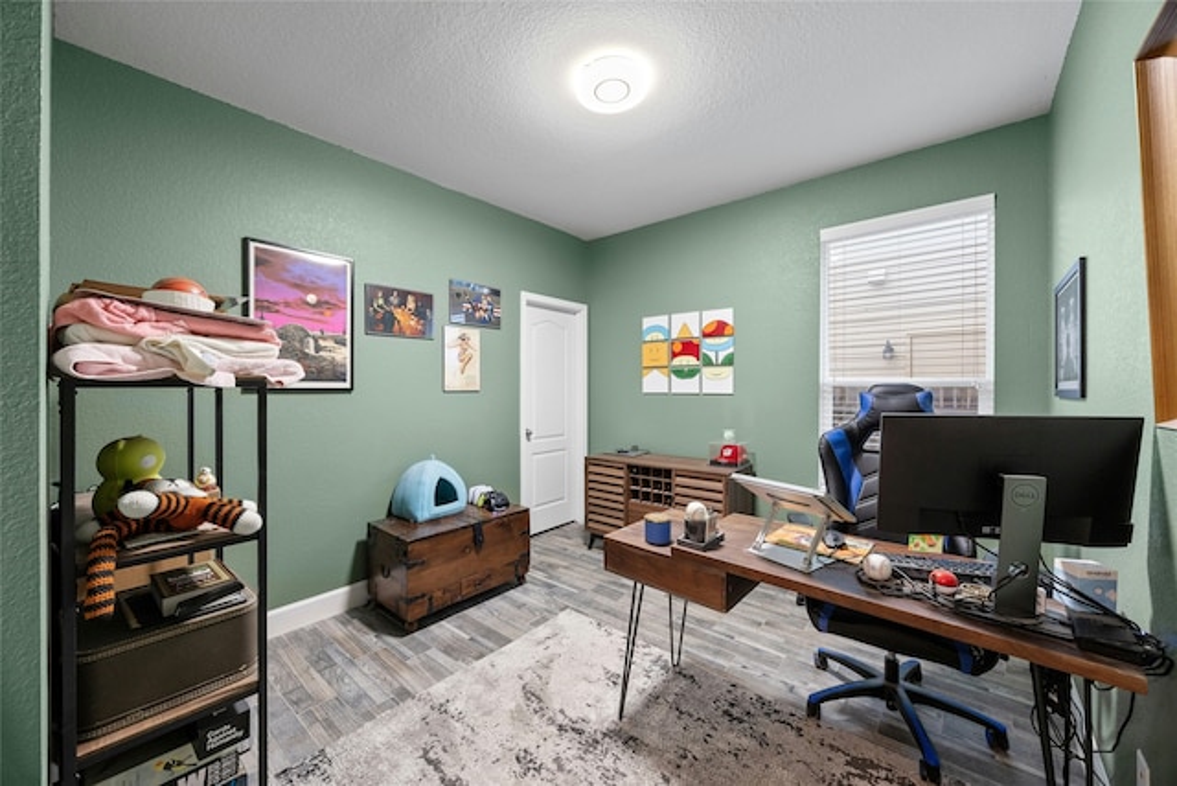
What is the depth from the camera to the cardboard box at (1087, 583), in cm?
138.0
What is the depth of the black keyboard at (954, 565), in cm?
149.6
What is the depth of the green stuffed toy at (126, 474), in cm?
131.0
